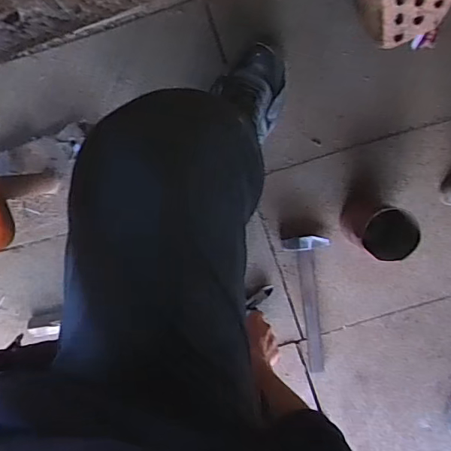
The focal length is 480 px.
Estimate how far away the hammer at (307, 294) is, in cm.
84.9
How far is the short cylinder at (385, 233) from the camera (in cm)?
76.2
